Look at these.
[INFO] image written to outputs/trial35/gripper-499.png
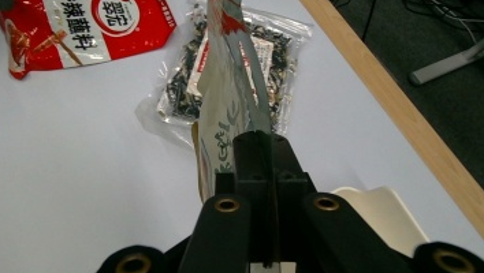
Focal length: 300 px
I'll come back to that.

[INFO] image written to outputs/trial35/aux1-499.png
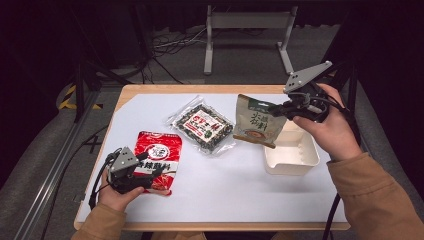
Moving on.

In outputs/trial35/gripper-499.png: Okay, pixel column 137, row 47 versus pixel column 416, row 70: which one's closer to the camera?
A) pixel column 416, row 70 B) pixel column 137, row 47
B) pixel column 137, row 47
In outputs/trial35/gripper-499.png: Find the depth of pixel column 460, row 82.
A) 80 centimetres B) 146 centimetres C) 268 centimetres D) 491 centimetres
B) 146 centimetres
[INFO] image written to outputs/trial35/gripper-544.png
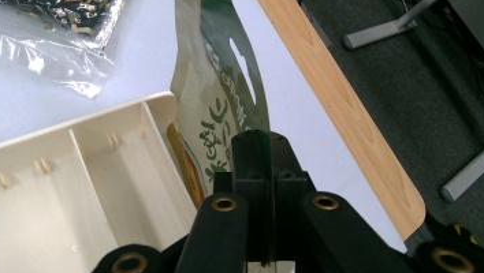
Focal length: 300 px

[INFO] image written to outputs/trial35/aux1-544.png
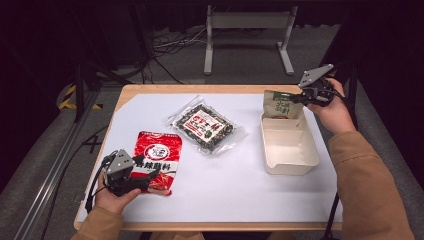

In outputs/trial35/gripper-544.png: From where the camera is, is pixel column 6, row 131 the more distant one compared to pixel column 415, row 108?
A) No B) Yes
A) No
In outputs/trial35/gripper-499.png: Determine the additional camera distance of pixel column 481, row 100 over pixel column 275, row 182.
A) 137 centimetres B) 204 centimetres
A) 137 centimetres
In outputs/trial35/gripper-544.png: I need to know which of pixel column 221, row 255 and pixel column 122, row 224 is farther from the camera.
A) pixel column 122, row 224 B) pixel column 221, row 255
A) pixel column 122, row 224
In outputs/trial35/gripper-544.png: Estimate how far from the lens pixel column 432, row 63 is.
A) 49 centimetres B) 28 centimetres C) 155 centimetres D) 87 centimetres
C) 155 centimetres
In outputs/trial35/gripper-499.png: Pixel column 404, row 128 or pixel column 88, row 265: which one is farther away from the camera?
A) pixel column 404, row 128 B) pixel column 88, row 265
A) pixel column 404, row 128
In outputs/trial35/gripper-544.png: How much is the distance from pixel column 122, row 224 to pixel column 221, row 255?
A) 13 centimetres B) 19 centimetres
B) 19 centimetres
